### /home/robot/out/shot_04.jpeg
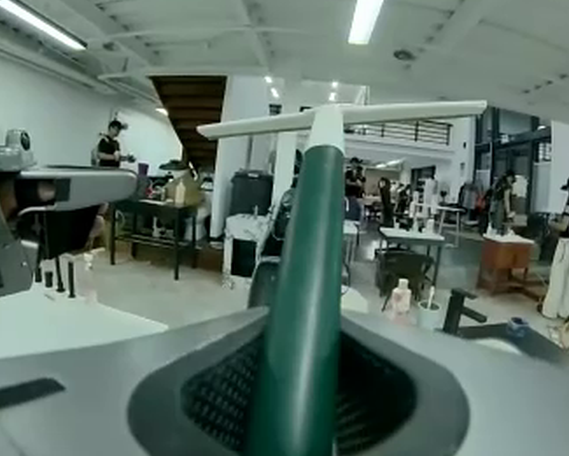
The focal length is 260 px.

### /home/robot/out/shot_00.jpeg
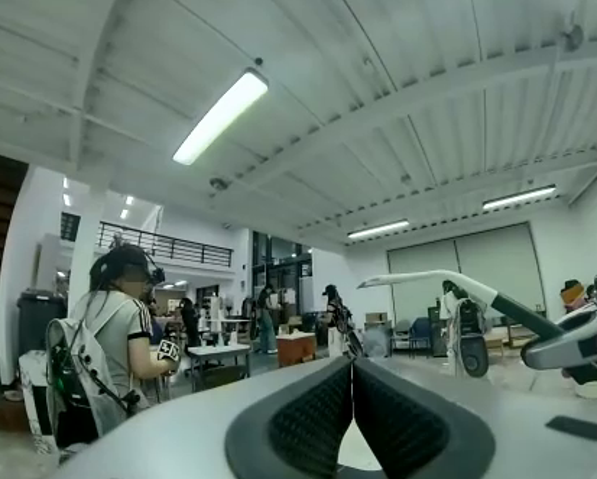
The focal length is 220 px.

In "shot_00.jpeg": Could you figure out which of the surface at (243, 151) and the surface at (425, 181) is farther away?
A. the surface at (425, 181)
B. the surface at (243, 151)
A
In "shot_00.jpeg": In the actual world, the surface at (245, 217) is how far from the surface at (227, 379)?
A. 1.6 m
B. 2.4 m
B
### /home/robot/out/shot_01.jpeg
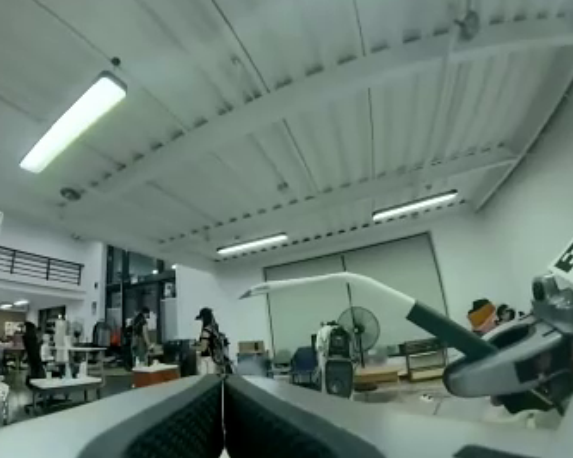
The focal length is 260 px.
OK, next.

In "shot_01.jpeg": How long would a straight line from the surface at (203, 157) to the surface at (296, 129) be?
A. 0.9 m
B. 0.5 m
A
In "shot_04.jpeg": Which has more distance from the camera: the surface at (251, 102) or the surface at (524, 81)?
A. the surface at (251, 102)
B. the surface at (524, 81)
A
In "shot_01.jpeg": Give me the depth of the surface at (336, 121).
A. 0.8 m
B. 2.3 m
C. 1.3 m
B
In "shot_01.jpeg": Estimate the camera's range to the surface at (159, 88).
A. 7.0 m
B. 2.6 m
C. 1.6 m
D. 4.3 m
C
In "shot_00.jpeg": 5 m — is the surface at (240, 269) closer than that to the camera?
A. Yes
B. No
B
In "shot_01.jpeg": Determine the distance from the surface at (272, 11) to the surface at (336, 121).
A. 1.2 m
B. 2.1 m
A
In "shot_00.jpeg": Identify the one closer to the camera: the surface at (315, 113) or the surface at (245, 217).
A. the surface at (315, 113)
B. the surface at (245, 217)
A
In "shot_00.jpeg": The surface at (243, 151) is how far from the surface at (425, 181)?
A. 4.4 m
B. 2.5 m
B
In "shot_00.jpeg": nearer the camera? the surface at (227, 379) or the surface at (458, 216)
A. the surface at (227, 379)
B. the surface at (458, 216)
A
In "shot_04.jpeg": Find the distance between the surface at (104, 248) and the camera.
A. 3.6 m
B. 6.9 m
A
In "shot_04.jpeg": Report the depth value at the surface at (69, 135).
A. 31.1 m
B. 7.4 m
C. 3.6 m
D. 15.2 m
C
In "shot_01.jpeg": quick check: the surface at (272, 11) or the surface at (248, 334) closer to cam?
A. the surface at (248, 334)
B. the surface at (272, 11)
B
